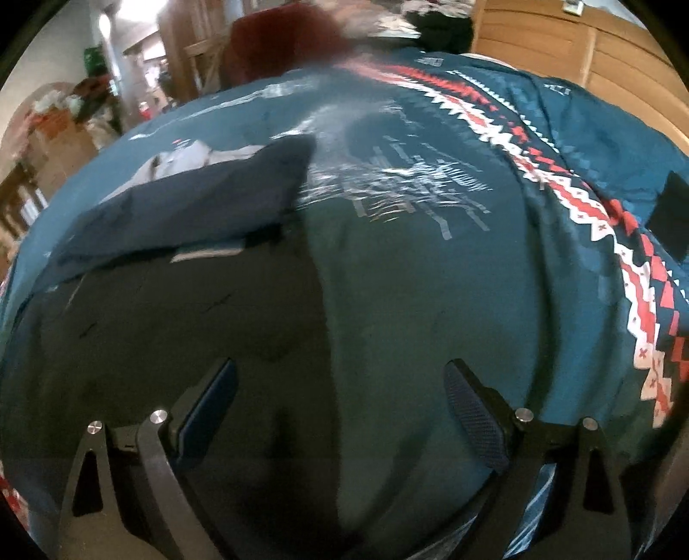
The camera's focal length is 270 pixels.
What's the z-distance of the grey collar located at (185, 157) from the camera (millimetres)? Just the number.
373
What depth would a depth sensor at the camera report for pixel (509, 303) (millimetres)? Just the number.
151
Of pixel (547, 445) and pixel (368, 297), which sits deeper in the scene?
pixel (368, 297)
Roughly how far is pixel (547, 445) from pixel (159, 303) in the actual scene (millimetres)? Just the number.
256
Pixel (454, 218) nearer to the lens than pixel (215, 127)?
Yes
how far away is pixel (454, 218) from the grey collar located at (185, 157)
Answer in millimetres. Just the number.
450
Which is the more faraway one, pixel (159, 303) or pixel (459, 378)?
pixel (159, 303)
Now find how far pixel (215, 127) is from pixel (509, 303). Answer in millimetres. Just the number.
605
